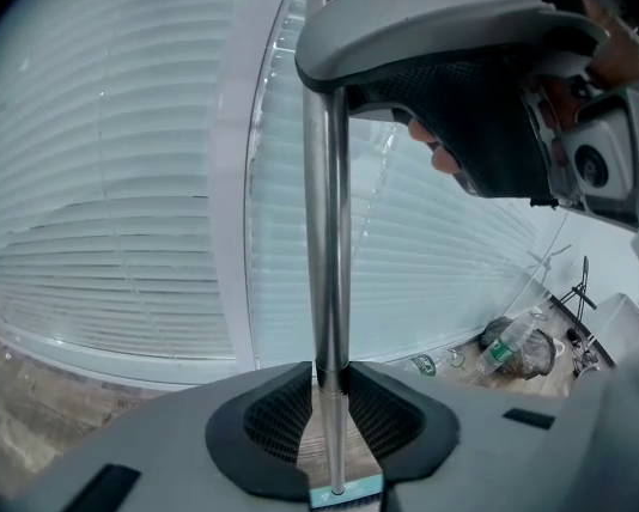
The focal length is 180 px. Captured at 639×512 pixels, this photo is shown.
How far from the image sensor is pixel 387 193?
0.702ft

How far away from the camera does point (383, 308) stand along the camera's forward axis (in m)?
0.346

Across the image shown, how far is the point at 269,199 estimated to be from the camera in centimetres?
18.7

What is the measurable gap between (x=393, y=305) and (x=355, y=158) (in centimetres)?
29.2

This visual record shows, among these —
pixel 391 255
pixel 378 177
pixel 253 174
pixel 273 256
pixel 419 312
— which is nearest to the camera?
pixel 253 174

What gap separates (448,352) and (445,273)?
38.3 centimetres

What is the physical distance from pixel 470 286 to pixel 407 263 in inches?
11.52

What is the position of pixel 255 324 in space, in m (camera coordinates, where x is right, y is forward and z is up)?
(-0.111, 0.286, -0.115)

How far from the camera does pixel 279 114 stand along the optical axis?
5.67 inches

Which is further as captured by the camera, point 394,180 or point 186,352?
point 186,352

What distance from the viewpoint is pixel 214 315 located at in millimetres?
245

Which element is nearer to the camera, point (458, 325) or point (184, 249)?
point (184, 249)

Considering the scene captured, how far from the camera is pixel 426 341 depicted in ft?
1.689

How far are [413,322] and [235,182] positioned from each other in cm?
47.8

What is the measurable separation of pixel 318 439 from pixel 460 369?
22.57 inches

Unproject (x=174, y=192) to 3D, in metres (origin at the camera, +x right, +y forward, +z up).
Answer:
(-0.141, 0.149, 0.065)

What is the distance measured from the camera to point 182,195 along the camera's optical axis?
15.3 centimetres

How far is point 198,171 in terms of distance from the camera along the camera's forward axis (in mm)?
146

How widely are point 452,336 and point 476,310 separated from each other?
5.77 inches

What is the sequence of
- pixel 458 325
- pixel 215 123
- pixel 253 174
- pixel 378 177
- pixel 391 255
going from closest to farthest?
pixel 215 123
pixel 253 174
pixel 378 177
pixel 391 255
pixel 458 325

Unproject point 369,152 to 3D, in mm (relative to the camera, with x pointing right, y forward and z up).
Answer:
(53, 183, 116)

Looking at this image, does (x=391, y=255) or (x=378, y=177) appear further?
(x=391, y=255)

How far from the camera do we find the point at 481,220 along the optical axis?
0.902ft
